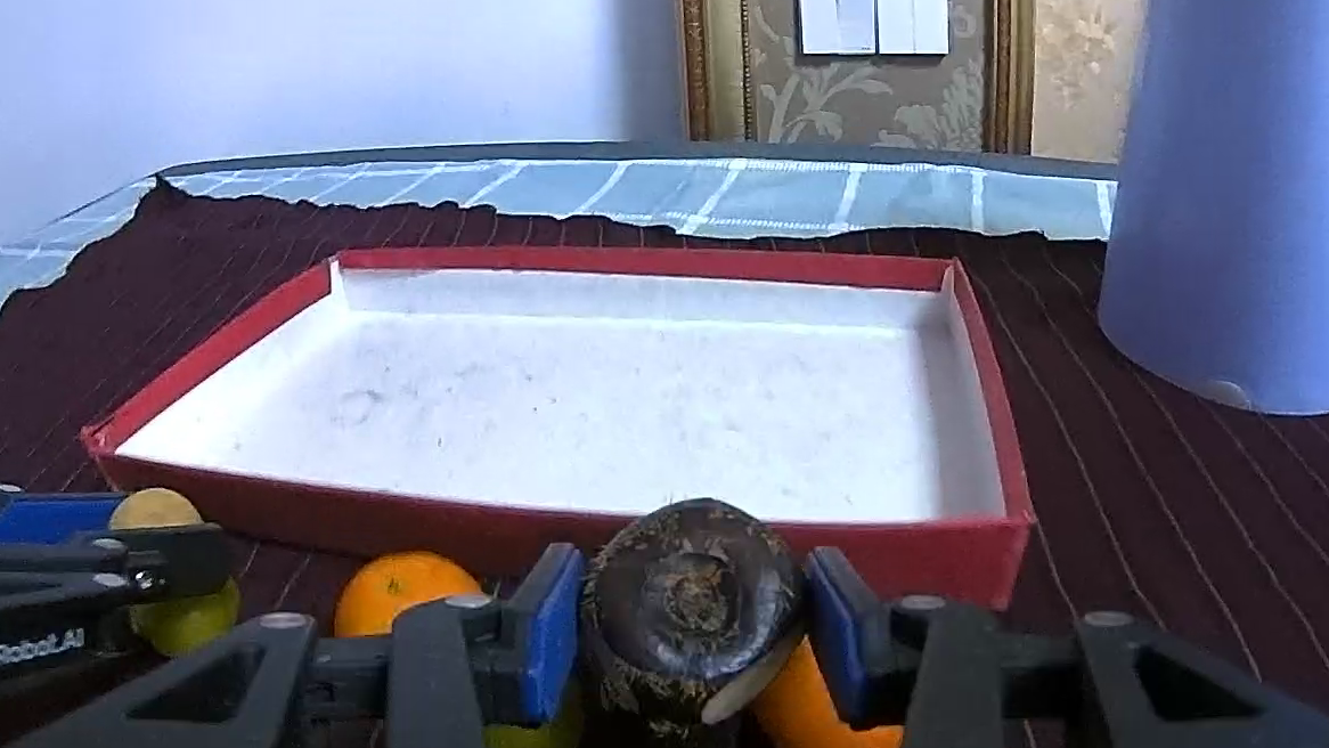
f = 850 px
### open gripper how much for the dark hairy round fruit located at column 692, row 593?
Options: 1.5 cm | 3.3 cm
3.3 cm

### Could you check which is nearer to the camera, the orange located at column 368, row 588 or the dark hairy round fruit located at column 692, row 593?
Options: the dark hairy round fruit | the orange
the dark hairy round fruit

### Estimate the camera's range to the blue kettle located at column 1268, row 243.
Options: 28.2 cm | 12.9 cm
28.2 cm

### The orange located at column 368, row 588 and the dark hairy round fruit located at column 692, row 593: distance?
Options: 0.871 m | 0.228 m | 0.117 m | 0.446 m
0.117 m

